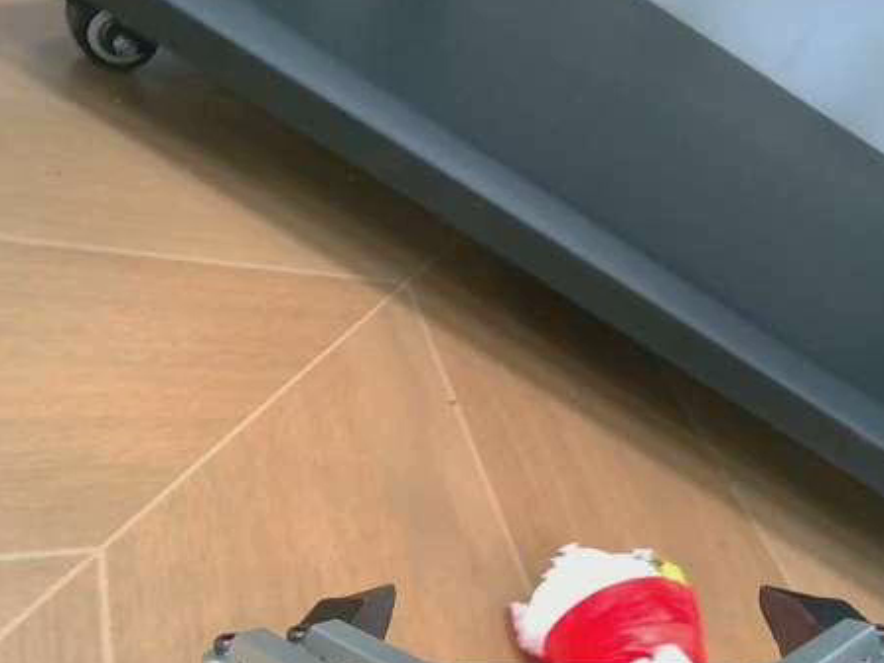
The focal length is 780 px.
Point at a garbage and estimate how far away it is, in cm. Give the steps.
Location: (606, 610)
Edges: (512, 606), (699, 606)
Span in pixels = 699 - 512 = 187 px
Actual span ≈ 6.3 cm
Depth = focal length · actual span / span in pixels = 780 · 6.3 / 187 = 26.3 cm
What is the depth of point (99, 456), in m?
0.250
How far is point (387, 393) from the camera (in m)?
0.325
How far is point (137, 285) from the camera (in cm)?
30.2
